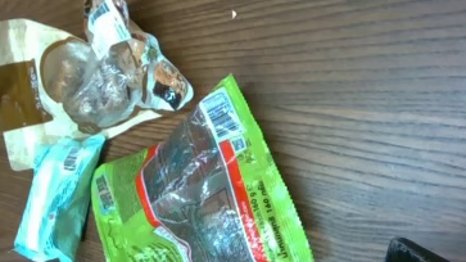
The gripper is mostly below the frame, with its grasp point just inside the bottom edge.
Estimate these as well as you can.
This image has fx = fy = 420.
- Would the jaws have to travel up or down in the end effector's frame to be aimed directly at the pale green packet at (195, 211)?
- down
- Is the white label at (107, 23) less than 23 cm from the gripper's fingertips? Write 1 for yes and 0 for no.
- 0
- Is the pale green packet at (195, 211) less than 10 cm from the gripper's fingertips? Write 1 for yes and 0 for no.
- 0
